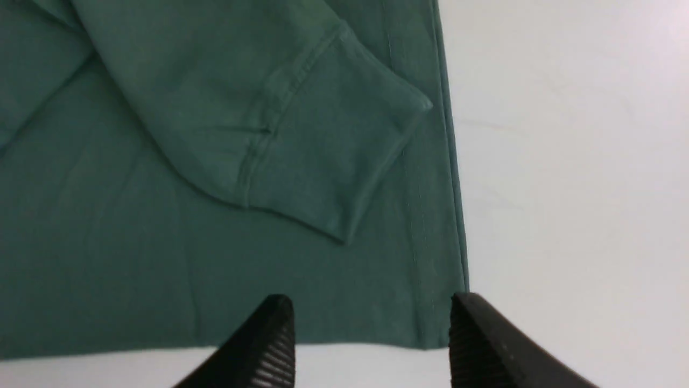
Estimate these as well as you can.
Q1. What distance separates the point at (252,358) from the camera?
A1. 0.086 m

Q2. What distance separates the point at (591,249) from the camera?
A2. 0.230 m

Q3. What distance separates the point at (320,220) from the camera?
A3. 0.247 m

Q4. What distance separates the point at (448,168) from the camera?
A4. 0.234 m

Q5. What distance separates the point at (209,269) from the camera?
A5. 0.262 m

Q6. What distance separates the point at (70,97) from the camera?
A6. 0.263 m

